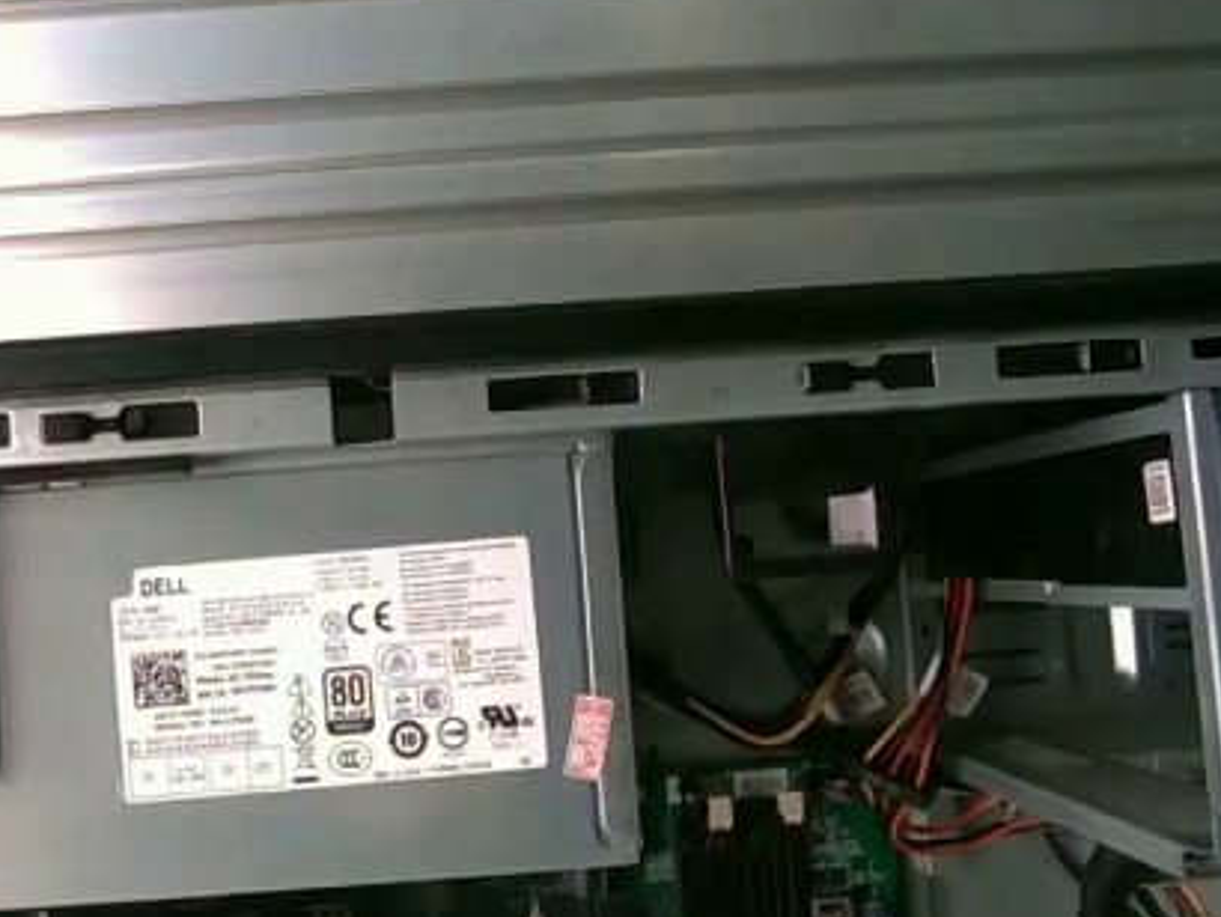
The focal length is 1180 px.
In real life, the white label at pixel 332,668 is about 3 inches long.
